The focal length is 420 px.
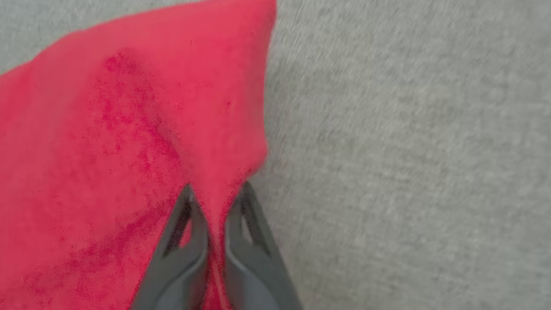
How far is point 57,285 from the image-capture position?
119 mm

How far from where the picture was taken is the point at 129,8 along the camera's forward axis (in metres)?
0.187

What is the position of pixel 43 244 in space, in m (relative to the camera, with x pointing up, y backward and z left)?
(-0.028, -0.122, 0.072)

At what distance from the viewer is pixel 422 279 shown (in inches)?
4.87

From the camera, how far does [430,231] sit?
12.9cm

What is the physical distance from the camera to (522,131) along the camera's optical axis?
0.452 feet

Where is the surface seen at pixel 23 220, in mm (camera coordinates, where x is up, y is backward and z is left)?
(-21, -125, 81)

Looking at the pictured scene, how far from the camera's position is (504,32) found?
15.4 centimetres

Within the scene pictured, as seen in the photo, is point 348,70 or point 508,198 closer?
point 508,198

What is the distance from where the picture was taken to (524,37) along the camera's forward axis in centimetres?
15.2

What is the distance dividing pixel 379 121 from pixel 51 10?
0.167 meters

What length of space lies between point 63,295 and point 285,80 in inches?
4.11

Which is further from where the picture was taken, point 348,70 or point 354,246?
point 348,70

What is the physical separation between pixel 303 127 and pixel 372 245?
0.045m

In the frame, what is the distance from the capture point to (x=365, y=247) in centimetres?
12.9

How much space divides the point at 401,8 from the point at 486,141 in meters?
0.059

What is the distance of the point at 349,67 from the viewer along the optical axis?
0.155 meters

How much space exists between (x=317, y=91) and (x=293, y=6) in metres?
0.042

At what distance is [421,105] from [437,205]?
0.112ft

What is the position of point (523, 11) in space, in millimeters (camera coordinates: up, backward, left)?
(49, -156, -84)
